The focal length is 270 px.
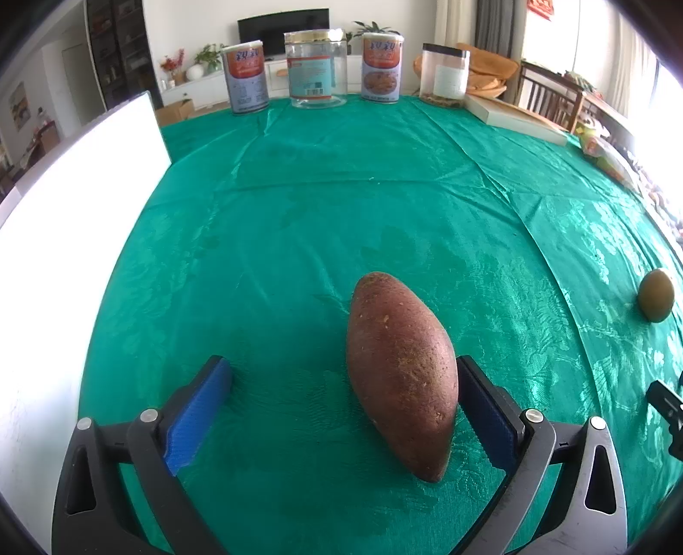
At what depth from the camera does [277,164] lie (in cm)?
22.2

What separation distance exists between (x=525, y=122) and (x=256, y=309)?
1.619ft

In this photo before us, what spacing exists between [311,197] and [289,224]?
0.105 ft

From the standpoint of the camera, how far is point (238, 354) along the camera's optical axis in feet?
0.381

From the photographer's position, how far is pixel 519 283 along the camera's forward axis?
14.0 centimetres

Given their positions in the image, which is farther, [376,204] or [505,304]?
[376,204]

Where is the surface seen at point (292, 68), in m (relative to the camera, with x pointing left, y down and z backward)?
(0.069, -0.300, -0.291)

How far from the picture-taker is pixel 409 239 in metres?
0.161

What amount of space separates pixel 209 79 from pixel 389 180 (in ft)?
9.106

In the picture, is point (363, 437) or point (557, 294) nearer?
point (363, 437)

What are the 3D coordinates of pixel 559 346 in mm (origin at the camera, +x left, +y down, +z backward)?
(-127, 39, -112)

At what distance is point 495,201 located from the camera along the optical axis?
191mm

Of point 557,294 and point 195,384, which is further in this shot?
point 557,294

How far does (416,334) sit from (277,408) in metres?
0.066

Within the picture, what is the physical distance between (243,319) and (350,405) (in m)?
0.067

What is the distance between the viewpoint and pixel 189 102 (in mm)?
1875

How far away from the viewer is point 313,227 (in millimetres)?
168

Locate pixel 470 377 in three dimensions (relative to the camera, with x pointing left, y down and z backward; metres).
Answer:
(-0.050, 0.038, -0.088)

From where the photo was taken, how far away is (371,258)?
15.1cm

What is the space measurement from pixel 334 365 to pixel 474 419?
0.064 meters

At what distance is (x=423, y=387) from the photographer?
0.076 metres

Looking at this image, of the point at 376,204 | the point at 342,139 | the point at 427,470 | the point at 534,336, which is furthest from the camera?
the point at 342,139

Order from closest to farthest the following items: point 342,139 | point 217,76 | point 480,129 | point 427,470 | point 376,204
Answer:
point 427,470, point 376,204, point 342,139, point 480,129, point 217,76
